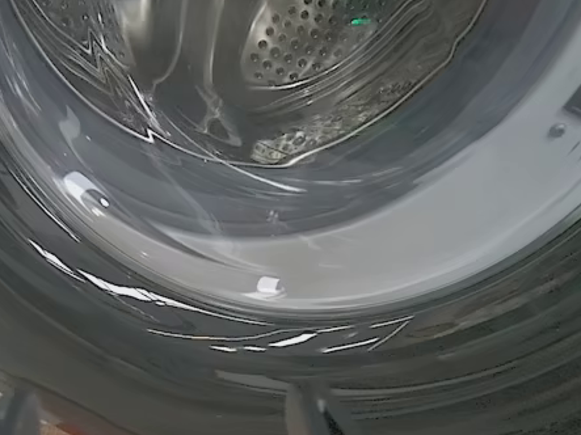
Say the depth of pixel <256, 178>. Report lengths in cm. Looks like 37.0 cm.
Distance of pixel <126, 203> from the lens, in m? It's 0.350 m away.
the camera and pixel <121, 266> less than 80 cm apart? yes
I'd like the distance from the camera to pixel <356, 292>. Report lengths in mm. 393 mm or so.
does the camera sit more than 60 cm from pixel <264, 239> no
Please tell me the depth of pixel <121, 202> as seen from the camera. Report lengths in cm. Its depth is about 34.8 cm.
